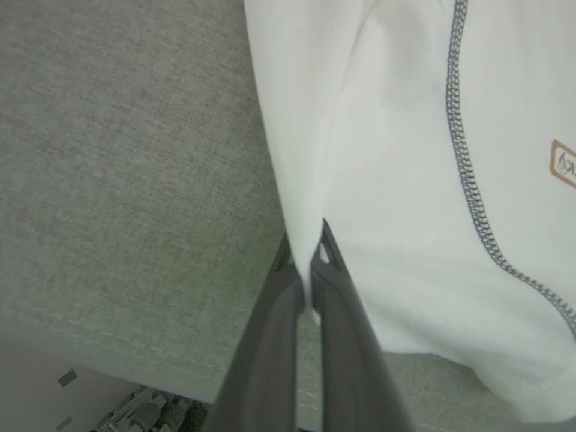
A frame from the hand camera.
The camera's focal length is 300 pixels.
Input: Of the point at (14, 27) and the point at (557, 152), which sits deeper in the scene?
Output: the point at (557, 152)
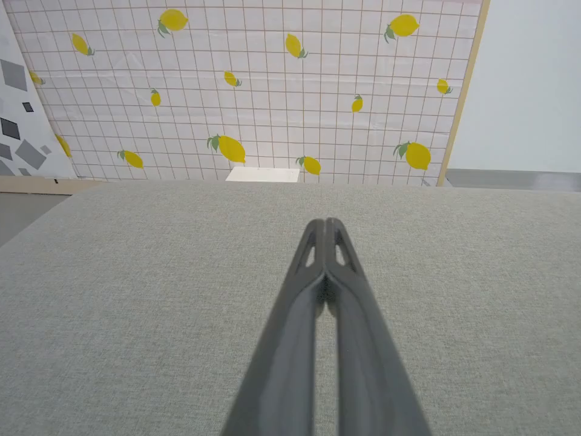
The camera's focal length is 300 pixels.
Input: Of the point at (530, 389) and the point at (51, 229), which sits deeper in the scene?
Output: the point at (51, 229)
